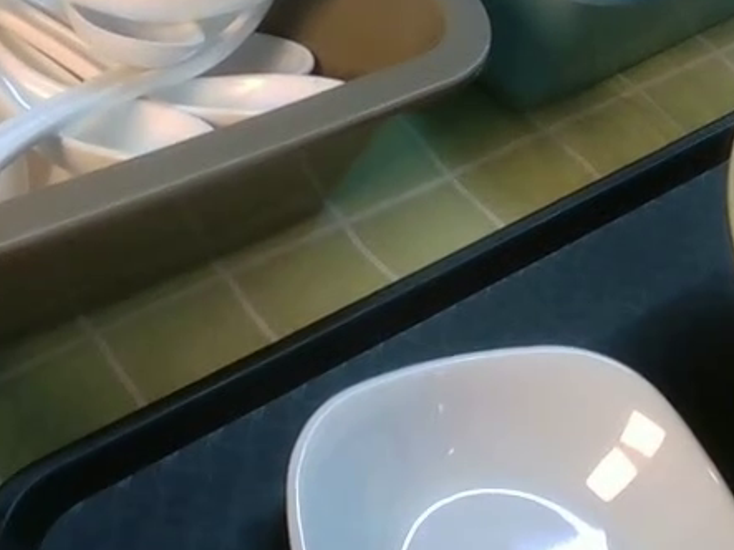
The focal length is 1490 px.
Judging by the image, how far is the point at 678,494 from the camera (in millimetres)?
445

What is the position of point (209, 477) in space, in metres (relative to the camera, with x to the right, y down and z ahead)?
(-0.046, 0.059, 0.439)

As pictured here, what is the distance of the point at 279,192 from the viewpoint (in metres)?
0.472

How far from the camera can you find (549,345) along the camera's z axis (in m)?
0.492

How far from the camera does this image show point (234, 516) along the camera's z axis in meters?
0.432

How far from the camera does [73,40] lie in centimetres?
45.8

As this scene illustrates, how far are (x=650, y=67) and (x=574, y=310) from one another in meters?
0.147

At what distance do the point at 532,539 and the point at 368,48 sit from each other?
0.562ft

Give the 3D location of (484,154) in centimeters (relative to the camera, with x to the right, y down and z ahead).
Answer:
(4.4, -4.5, 55.3)

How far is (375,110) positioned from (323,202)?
0.293ft

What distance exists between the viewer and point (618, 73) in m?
0.593

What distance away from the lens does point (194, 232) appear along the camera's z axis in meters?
0.459

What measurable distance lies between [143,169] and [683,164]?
9.34 inches

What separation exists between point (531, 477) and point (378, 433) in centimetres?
5.1

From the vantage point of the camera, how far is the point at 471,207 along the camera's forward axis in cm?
53.3

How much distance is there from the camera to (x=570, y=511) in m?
0.448

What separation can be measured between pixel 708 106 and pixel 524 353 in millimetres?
190

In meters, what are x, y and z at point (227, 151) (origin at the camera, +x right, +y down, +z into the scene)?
(-0.038, -0.033, 0.404)
